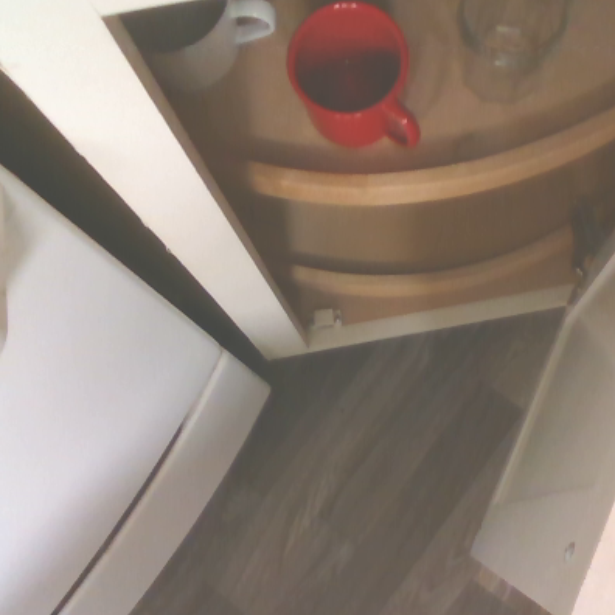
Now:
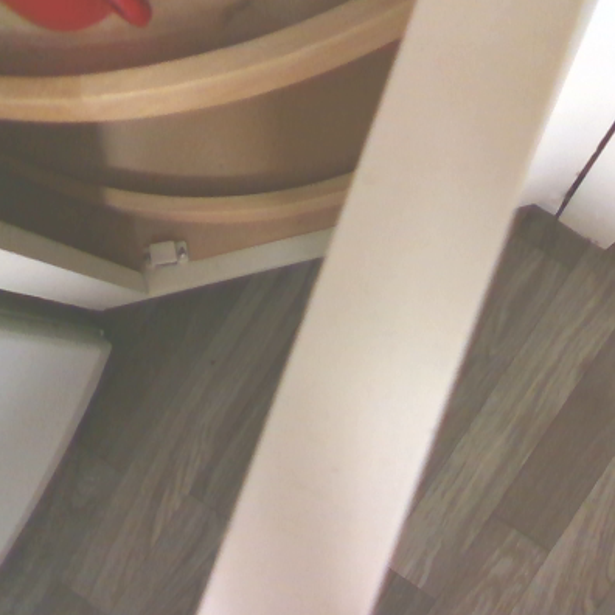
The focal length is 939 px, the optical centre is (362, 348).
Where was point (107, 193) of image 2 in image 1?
[295, 269]
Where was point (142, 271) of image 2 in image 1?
[307, 330]
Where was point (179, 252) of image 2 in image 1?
[335, 317]
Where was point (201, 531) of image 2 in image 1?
[325, 547]
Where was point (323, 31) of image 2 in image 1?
[528, 155]
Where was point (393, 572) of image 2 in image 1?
[483, 585]
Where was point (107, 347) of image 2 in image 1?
[269, 389]
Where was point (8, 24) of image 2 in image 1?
[313, 141]
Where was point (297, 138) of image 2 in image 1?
[438, 235]
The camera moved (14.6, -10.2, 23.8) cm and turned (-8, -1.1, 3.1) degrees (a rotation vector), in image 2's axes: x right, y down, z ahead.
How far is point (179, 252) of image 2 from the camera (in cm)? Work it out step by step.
Same point in image 1: (335, 317)
Lens distortion: small
Corrected for the turn = (335, 317) rotated by (8, 1.1, -3.1) degrees = (348, 185)
Shift in x = 348 - 179 = 169 px
Pixels from centre = 348 - 362 = -14 px
Depth = (focal length * move right - pixels from centre * move ahead) / shift = (939 * 14.6 - (-14) * 23.8) / 169 = (13709.4 - (-333.2)) / 169 = 14042.6 / 169 = 83.1 cm
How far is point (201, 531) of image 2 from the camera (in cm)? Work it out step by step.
Same point in image 1: (325, 547)
Lens distortion: small
Corrected for the turn = (325, 547) rotated by (8, 1.1, -3.1) degrees = (351, 414)
Shift in x = 351 - 201 = 150 px
Pixels from centre = 351 - 362 = -11 px
Depth = (focal length * move right - pixels from centre * move ahead) / shift = (939 * 14.6 - (-11) * 23.8) / 150 = (13709.4 - (-261.8)) / 150 = 13971.2 / 150 = 93.1 cm
